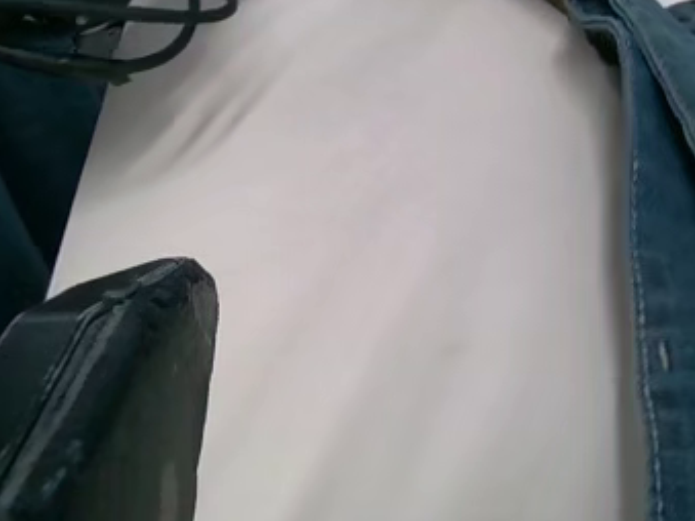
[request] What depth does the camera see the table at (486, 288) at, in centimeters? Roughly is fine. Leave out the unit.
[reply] 26
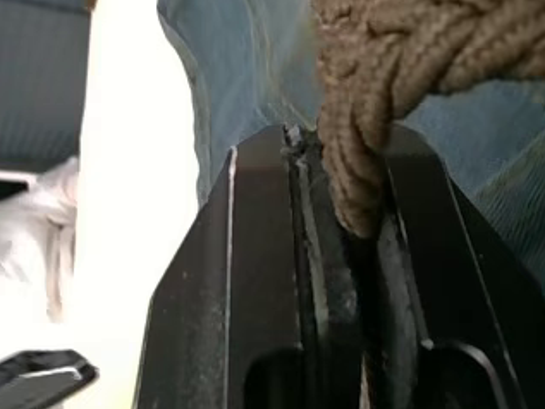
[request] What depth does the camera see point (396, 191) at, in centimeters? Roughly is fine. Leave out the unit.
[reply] 7
